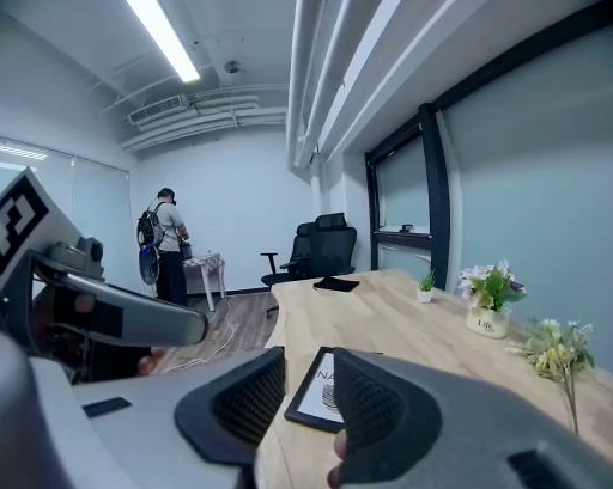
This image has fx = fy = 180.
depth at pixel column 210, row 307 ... 227 cm.
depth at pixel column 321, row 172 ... 249 cm.
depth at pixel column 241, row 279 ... 282 cm.
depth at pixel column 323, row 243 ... 186 cm.
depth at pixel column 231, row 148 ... 268 cm.
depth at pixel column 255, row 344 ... 151 cm.
